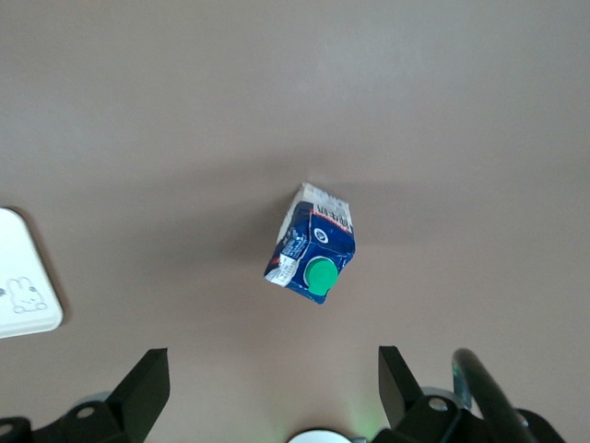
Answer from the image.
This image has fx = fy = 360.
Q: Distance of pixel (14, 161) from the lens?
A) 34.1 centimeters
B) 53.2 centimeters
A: B
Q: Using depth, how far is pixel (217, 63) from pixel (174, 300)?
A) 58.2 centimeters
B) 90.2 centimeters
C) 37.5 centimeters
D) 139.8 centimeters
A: C
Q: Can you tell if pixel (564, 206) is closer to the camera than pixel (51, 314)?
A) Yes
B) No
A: A
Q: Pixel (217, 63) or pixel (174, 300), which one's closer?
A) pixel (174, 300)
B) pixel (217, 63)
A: B
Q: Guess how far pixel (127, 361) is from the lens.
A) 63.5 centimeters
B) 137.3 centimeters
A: A
